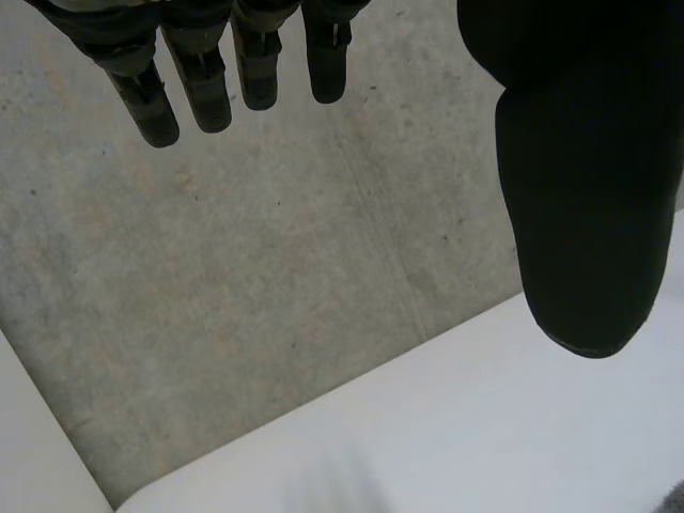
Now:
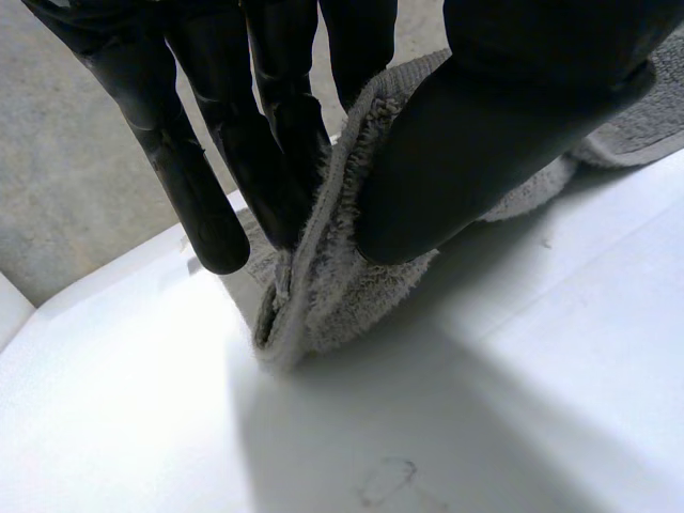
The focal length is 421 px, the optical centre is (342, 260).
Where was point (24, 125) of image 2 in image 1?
[135, 352]
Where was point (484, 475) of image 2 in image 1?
out of view
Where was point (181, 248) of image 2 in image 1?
[250, 496]
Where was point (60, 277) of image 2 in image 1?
[137, 477]
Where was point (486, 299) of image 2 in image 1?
out of view
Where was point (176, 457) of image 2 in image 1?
out of view
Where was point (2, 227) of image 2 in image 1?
[101, 433]
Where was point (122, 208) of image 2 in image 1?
[200, 419]
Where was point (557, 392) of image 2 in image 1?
out of view
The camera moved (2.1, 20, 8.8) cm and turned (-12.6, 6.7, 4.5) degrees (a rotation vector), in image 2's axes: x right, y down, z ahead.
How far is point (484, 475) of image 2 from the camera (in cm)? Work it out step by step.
In image 1: out of view, so can't triangulate
Estimated depth ≈ 10.6 cm
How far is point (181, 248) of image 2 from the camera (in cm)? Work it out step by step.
In image 1: (250, 496)
Lens distortion: small
Corrected for the turn = (250, 496) rotated by (12.6, -6.7, -4.5) degrees = (222, 399)
Parallax in y = 399 − 248 = 151 px
Pixels from centre = 399 − 260 = 139 px
Depth = (focal length × move down − pixels from centre × move ahead) ÷ parallax = (421 × 20 − 139 × 8.8) ÷ 151 = (8420 − 1223.2) ÷ 151 = 7196.8 ÷ 151 = 47.7 cm
